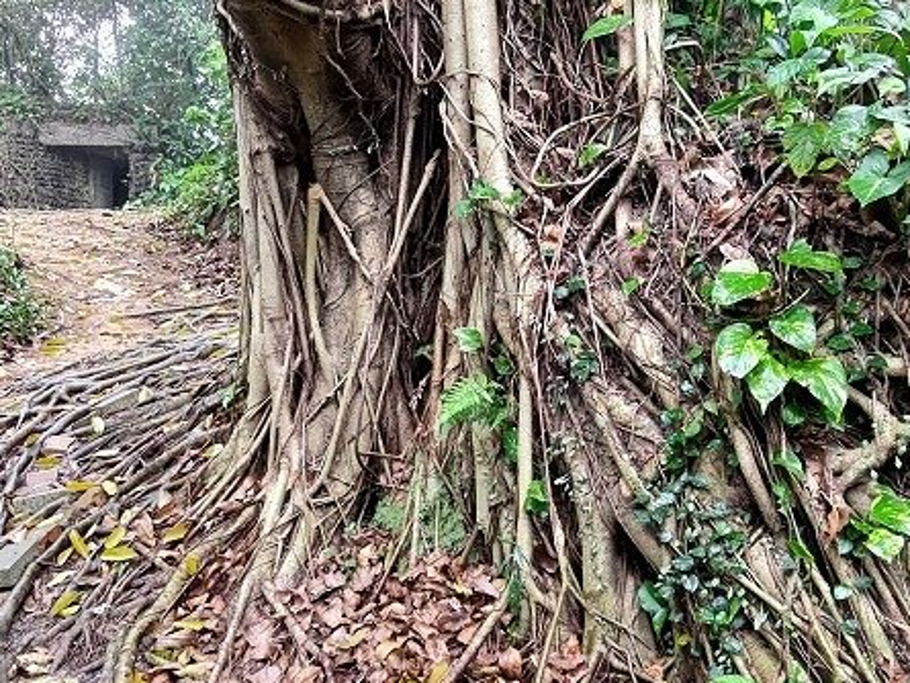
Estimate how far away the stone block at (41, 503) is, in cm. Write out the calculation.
Opposite edges: (11, 507), (73, 496)
True span ≈ 30.1 cm
Span in pixels = √((73 - 11)² + (507 - 496)²) = 63 px
Focal length ≈ 800 px
Distance = focal length · true span / span in pixels = 800 · 30.1 / 63 = 382.2 cm
